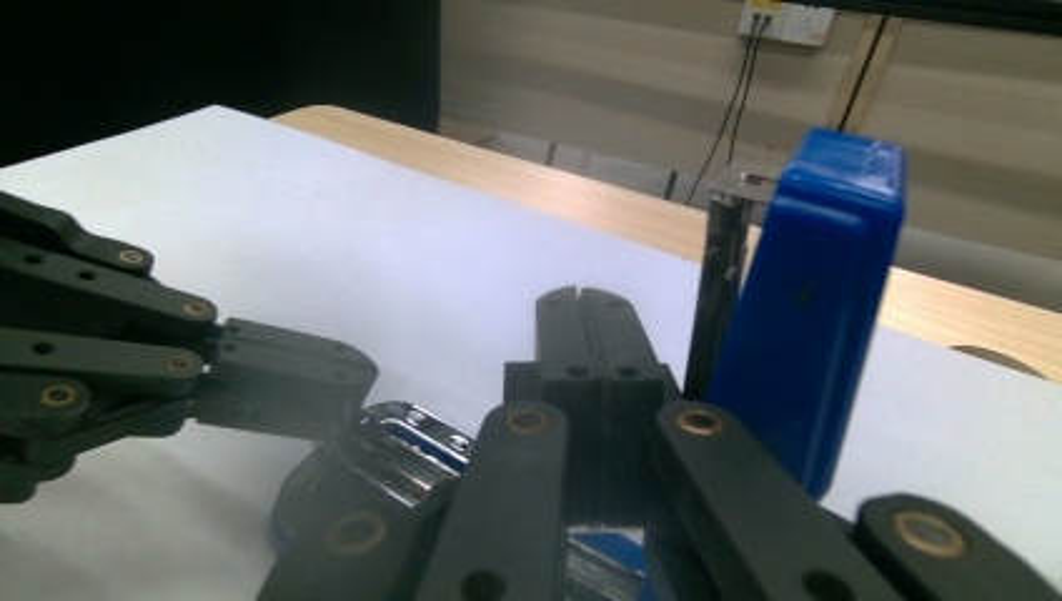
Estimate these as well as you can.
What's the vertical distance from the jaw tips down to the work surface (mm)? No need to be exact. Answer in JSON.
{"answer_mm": 82}
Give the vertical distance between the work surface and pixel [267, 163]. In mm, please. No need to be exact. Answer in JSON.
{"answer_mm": 0}
